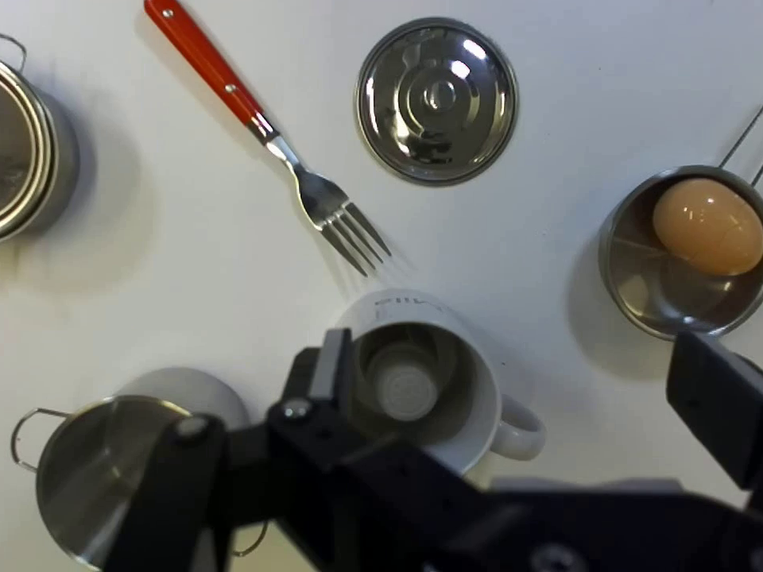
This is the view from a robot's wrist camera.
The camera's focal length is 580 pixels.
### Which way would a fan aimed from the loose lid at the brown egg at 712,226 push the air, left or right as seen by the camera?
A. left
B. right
B

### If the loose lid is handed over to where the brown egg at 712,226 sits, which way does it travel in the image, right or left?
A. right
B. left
A

